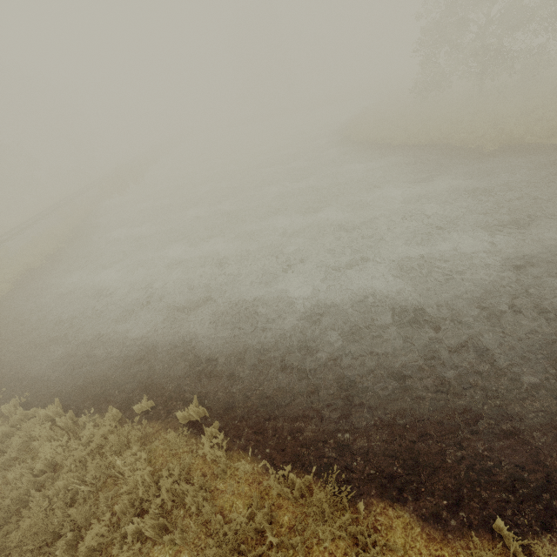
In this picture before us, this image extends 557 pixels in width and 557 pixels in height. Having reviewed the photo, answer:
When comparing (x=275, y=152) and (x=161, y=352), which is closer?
(x=161, y=352)

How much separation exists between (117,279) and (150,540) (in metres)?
9.99

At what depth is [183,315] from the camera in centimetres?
861

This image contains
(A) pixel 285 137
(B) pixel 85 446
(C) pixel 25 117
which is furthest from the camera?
(C) pixel 25 117

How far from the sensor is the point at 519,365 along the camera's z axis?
16.1ft

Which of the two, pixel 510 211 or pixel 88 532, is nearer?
pixel 88 532

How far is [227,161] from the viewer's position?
92.8 ft

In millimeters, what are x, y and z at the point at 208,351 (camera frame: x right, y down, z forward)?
(-1779, 1845, 7070)

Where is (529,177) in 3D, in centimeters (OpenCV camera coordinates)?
(923, -370, 1024)

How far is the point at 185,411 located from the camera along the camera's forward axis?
5.44 meters

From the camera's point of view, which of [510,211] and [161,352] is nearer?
[161,352]

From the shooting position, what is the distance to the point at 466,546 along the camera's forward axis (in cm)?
332

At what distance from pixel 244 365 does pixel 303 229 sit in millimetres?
6785

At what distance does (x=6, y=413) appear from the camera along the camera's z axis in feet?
21.9

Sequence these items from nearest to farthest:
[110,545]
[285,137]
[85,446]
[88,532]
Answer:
[88,532]
[110,545]
[85,446]
[285,137]

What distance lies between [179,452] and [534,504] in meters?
5.27

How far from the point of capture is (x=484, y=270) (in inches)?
278

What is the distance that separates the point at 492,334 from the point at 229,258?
27.9ft

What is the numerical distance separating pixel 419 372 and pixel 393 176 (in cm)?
1124

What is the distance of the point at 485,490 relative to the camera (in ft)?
12.1

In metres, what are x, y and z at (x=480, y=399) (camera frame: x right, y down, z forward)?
(3.35, 2.01, 4.62)

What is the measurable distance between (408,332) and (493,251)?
151 inches

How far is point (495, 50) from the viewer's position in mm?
17234
